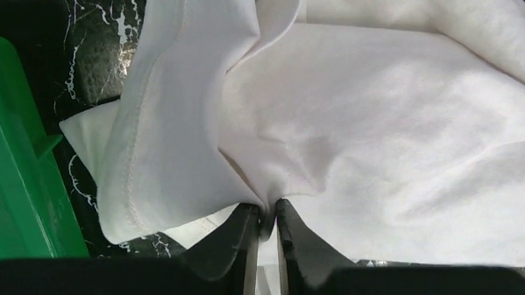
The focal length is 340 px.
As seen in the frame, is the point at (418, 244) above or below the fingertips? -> Below.
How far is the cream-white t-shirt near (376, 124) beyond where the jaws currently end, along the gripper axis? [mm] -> 51
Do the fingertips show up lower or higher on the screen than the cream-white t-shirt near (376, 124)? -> Lower.
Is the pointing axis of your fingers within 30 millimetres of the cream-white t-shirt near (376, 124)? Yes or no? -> No.
